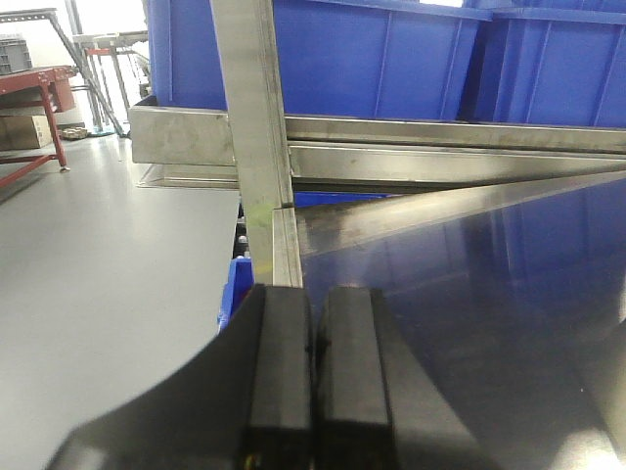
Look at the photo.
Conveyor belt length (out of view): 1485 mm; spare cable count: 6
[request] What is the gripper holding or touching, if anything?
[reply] Nothing that can be seen
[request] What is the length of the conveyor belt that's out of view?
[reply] 1485 mm
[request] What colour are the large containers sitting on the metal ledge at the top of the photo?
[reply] Blue
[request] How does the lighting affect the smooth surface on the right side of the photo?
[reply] It looks shiny, with bright glare and blurry reflections on it.
[request] What is the distance between the steel post at [256, 137] and pixel [199, 271], measured point to point?
[reply] 148.4 centimetres
[request] how far between pixel [359, 412] and pixel [40, 256]
[reply] 242.9 centimetres
